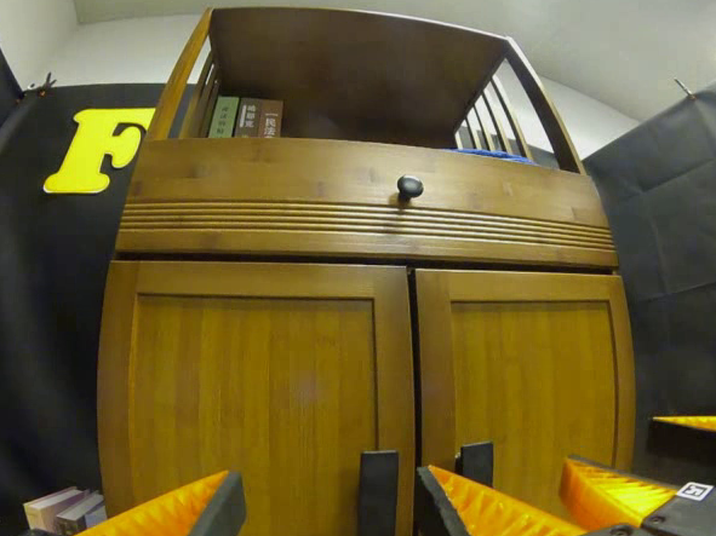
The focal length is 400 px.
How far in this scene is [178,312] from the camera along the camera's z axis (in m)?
0.30

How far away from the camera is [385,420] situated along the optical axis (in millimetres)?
307

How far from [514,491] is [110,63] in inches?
83.80

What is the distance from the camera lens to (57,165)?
2.343ft

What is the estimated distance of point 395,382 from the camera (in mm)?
321

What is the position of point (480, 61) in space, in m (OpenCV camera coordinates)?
(0.269, -0.502, 0.689)

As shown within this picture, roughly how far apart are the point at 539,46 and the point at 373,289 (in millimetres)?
2354

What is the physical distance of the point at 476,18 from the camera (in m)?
1.63

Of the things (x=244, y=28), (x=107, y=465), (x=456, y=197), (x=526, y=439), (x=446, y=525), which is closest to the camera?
(x=446, y=525)

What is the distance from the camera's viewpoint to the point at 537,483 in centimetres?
31.0

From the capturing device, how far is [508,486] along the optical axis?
304 mm

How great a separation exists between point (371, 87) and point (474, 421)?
0.77 metres

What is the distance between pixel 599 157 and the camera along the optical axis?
3.936 feet

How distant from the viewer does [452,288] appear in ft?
1.17

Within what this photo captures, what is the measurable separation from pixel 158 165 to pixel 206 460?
33.3cm

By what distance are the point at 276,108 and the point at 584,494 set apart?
77.7 cm

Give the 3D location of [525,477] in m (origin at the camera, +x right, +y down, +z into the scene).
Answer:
(0.174, 0.234, 0.310)

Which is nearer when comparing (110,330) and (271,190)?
(110,330)

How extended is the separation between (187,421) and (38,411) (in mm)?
592

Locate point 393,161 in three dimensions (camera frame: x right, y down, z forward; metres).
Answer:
(0.040, -0.132, 0.406)

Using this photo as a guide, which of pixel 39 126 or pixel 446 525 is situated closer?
pixel 446 525

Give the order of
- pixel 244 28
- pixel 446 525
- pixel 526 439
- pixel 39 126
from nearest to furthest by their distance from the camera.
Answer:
1. pixel 446 525
2. pixel 526 439
3. pixel 244 28
4. pixel 39 126

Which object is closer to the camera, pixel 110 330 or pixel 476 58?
pixel 110 330
